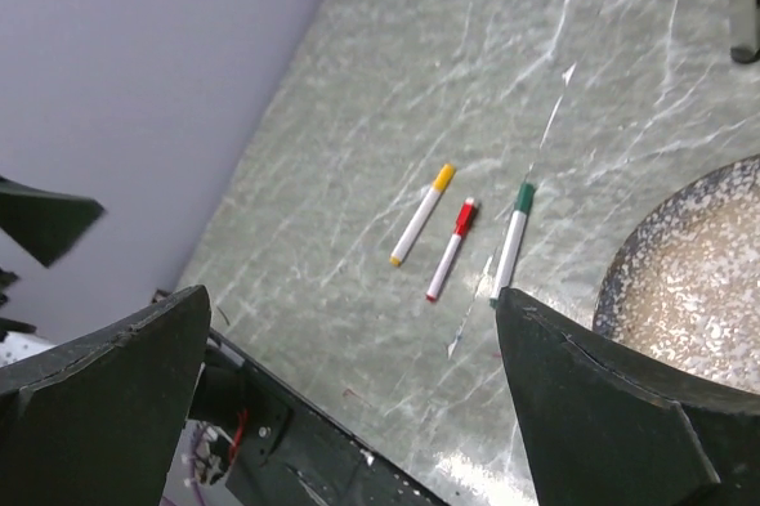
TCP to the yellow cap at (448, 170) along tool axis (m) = 0.326
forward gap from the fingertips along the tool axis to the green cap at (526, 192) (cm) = 26.0
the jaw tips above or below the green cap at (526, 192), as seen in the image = below
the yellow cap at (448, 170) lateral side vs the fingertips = right
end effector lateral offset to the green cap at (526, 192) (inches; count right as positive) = 6.0
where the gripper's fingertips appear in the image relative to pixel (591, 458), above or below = above
